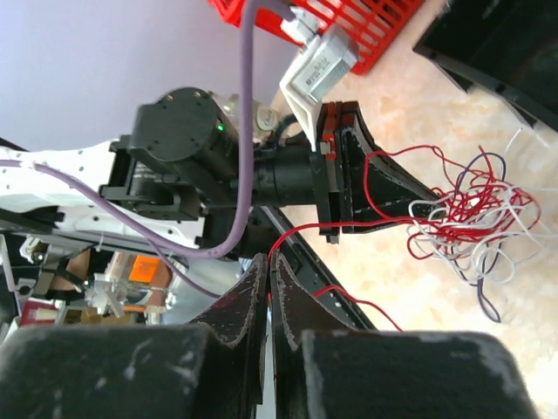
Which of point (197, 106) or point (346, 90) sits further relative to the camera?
point (346, 90)

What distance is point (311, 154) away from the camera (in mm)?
241

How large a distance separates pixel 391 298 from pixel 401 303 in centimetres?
1.6

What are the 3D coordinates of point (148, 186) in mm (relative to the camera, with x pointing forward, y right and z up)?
(299, -114, 23)

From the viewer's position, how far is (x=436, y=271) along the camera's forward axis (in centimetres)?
37.6

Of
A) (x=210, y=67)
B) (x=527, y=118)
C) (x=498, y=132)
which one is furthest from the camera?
(x=210, y=67)

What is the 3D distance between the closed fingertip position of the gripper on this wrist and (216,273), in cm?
65.6

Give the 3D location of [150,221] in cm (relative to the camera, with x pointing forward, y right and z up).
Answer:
(48.6, -18.3, -1.3)

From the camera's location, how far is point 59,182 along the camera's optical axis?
1.126ft

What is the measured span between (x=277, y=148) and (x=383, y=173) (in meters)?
0.085

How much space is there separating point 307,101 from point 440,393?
0.210 m

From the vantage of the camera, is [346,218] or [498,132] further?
[498,132]

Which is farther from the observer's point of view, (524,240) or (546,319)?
(524,240)

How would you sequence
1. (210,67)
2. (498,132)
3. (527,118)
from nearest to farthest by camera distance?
(527,118)
(498,132)
(210,67)

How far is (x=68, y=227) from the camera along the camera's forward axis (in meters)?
0.463

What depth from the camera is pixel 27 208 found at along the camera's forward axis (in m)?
0.391

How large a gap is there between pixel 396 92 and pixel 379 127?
0.172ft

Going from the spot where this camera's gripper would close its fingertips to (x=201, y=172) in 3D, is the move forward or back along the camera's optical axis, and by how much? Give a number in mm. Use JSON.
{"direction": "forward", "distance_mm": 85}

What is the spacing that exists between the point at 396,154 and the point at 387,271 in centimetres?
15.4

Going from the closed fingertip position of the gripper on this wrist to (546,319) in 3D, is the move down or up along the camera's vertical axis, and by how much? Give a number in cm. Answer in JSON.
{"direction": "down", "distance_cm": 7.1}

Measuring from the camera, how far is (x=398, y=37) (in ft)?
1.642

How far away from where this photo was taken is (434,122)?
421 millimetres

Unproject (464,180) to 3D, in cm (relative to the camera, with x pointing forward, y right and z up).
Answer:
(37.4, 20.4, 3.5)

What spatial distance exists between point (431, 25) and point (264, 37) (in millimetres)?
446

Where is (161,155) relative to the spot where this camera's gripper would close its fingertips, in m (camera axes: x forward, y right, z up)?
(0.069, -0.071, 0.056)

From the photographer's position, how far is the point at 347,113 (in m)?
0.250

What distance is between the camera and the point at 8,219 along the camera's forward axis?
1.313ft
